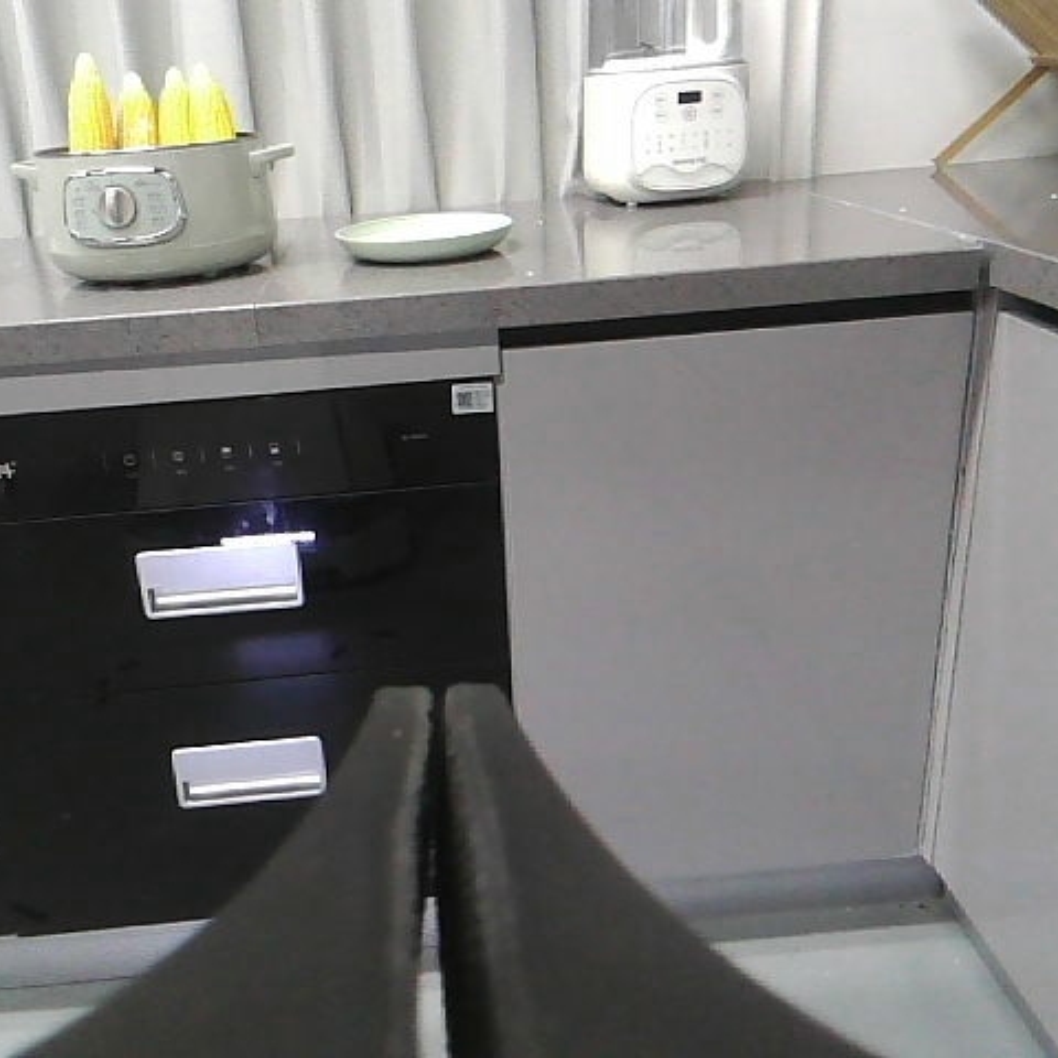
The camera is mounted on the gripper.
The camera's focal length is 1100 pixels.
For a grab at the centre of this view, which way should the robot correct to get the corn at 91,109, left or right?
left
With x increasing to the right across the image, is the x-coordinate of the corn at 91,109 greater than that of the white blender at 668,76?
no
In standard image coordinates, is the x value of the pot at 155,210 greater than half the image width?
no
